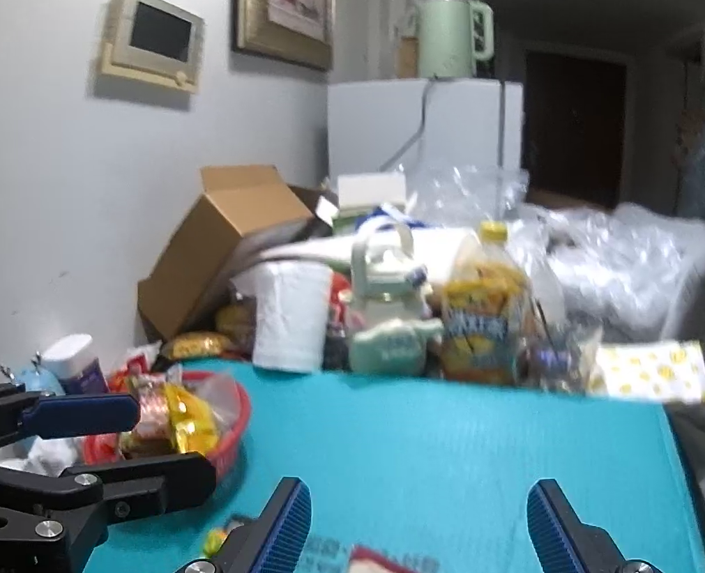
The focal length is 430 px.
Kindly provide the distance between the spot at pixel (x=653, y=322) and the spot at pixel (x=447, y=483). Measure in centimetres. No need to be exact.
I'd say 44cm.

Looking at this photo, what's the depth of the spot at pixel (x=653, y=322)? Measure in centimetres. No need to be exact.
That's 53cm.

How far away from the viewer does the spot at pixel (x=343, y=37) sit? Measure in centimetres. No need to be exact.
It's about 137cm away.

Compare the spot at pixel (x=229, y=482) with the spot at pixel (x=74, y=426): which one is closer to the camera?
Looks like the spot at pixel (x=74, y=426).

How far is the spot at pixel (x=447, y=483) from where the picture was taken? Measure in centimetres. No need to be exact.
Depth: 34cm.

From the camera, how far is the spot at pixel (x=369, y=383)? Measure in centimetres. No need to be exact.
I'd say 48cm.

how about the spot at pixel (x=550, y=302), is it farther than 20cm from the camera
Yes.

